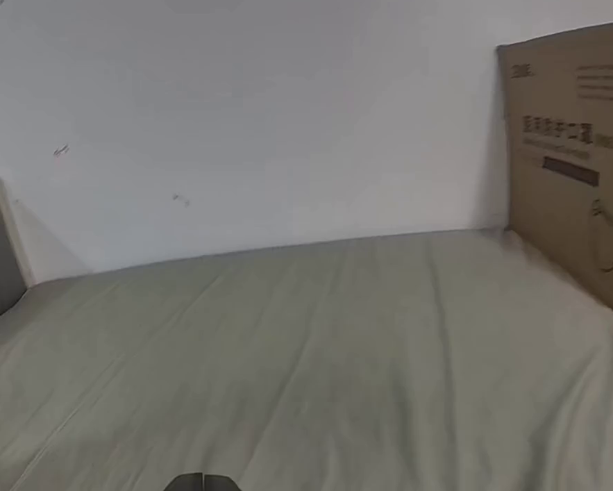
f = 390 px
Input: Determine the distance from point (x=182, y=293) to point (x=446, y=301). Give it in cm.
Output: about 54.6 centimetres
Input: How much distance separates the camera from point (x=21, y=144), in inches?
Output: about 38.3 inches
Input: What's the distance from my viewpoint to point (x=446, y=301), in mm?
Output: about 688 millimetres
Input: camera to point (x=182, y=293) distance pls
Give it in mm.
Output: about 836 millimetres
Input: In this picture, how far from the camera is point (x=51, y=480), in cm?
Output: about 32.8 centimetres
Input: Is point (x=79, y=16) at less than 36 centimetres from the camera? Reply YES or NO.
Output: NO
